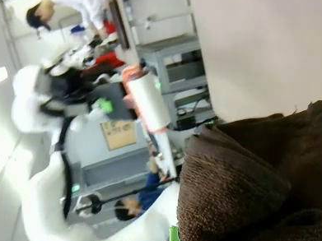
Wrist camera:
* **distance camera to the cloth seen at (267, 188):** 12 cm
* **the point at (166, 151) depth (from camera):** 236 cm
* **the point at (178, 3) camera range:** 294 cm
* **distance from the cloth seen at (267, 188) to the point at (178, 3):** 308 cm
